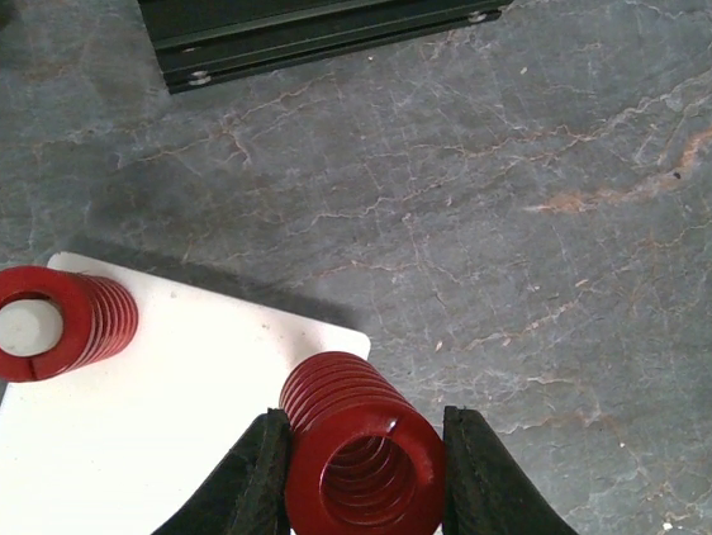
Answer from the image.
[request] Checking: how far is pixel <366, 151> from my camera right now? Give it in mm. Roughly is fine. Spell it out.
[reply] two hundred seventeen millimetres
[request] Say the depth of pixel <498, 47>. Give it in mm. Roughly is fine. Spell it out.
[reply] two hundred thirty-two millimetres
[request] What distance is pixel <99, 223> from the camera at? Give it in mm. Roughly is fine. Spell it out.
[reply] one hundred ninety-five millimetres
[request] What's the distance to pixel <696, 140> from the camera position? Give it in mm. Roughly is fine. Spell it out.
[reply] two hundred fifty-one millimetres
